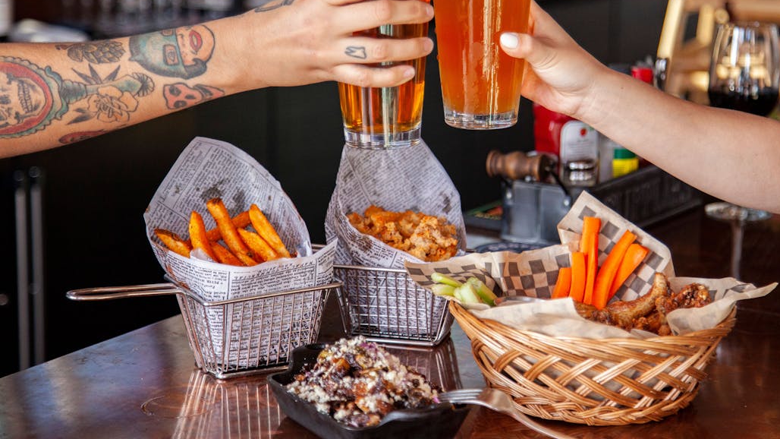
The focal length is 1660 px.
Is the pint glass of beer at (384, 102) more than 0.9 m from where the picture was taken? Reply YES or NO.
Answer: YES
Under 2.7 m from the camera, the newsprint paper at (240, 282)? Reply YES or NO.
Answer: YES
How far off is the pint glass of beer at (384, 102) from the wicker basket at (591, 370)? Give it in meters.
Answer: 0.26 m
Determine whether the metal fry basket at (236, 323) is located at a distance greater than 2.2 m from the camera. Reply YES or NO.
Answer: NO
